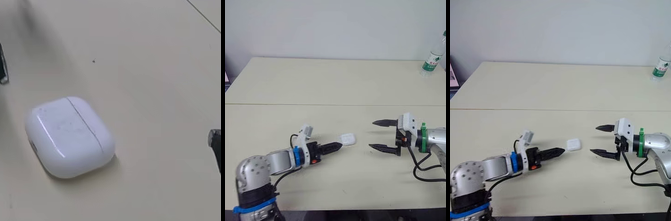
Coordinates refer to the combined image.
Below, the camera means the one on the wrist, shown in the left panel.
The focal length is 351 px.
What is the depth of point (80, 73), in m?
0.277
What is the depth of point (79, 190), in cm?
20.6
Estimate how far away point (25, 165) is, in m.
0.214
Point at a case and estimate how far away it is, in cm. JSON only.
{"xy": [70, 136], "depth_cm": 21.6}
